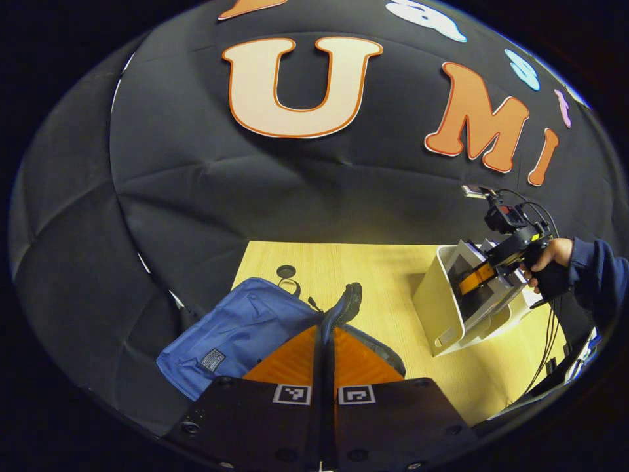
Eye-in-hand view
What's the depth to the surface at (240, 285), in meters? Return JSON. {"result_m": 0.392}
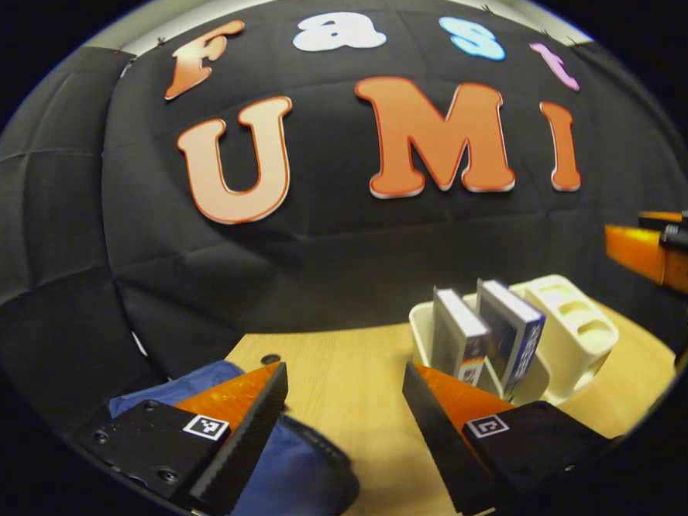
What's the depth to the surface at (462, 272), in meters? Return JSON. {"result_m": 0.571}
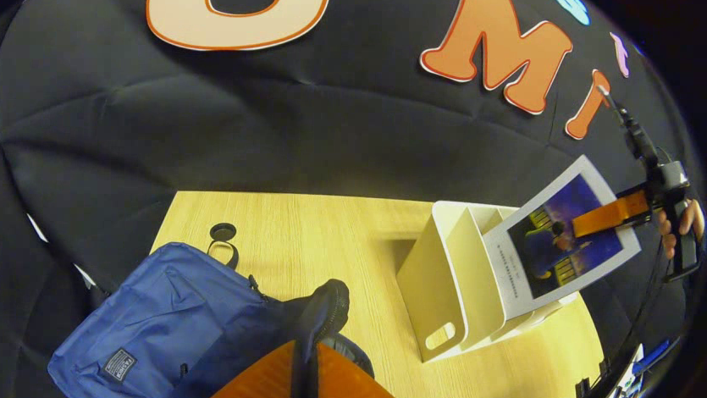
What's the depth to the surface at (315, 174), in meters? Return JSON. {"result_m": 0.598}
